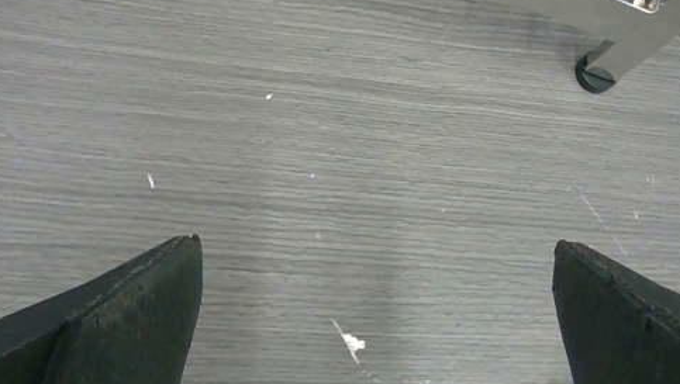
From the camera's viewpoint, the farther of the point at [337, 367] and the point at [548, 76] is the point at [548, 76].
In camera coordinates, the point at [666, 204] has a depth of 0.319 metres.
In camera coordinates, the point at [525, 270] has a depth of 0.303 metres.
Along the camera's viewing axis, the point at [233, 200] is 0.294 metres out.
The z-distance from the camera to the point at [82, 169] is 0.289 metres.
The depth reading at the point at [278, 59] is 0.312 metres.
